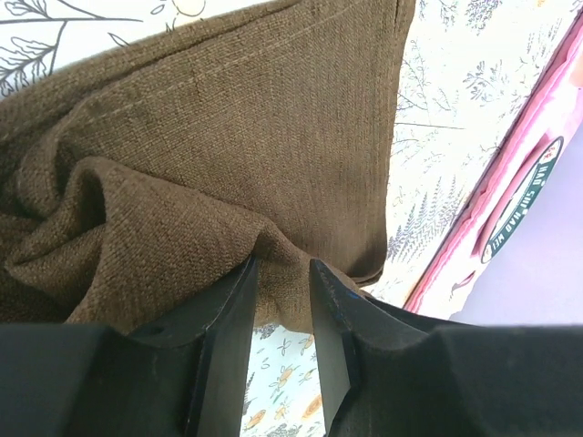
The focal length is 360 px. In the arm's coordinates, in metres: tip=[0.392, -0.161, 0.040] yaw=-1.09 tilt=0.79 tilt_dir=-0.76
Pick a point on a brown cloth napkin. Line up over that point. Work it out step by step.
Brown cloth napkin: at (211, 143)
Spot straight below the gripper: (275, 260)
Gap right in the image ≈ -0.013 m
Gap up in the image ≈ 0.052 m
Image right, in the arm's axes = (cos(yaw), sin(yaw)) = (cos(-1.09), sin(-1.09)) = (0.462, -0.887)
Image up, in the arm's axes = (-sin(yaw), cos(yaw)) = (0.887, 0.462)
Move = gap right * image right + gap up * image up = -0.013 * (0.462, -0.887) + 0.052 * (0.887, 0.462) = (0.040, 0.036) m
Target = tip + move = (0.392, -0.161) + (0.040, 0.036) = (0.432, -0.125) m
Length of the move = sqrt(0.040^2 + 0.036^2) = 0.054 m
Lined up already (within 0.02 m)? 0.054 >= 0.02, so no
